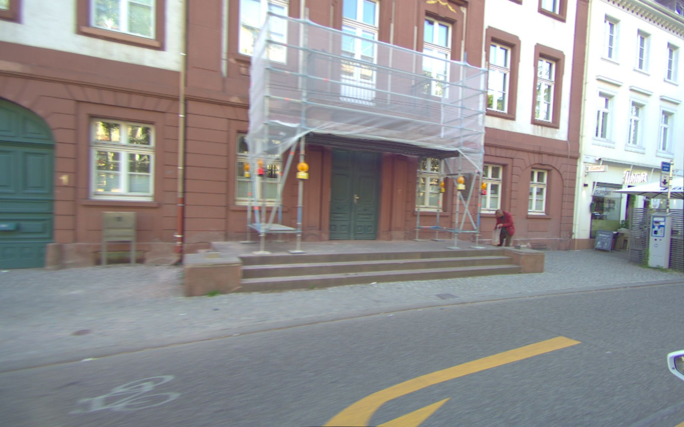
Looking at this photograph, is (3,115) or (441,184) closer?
(3,115)

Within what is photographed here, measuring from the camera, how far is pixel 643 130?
635 inches

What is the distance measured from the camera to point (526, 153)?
12823mm

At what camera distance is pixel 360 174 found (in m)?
9.87

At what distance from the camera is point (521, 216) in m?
13.0

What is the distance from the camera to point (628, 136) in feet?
52.5

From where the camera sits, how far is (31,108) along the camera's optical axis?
675 centimetres

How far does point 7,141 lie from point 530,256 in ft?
38.6

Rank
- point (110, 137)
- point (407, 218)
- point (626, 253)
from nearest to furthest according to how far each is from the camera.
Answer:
point (110, 137) < point (407, 218) < point (626, 253)

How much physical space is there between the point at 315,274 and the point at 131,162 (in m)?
5.16

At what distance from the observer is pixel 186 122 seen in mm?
7742

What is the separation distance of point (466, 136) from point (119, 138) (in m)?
8.12

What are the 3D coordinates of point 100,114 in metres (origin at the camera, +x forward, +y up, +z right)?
(7.33, 2.05, -5.10)

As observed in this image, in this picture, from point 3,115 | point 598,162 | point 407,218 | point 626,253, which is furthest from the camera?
point 598,162

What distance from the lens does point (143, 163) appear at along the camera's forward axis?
27.1ft

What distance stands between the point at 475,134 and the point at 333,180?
388 centimetres

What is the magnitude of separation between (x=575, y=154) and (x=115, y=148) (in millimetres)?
15500

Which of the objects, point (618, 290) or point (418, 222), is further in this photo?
point (418, 222)

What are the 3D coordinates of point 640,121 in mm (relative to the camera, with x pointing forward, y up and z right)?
(16007, 4174, 13494)

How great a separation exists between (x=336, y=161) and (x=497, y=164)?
6528 millimetres

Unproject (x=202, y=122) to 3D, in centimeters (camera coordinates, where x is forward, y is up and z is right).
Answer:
(788, 203, -320)

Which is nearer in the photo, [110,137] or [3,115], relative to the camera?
[3,115]

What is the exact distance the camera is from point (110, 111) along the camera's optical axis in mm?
7319
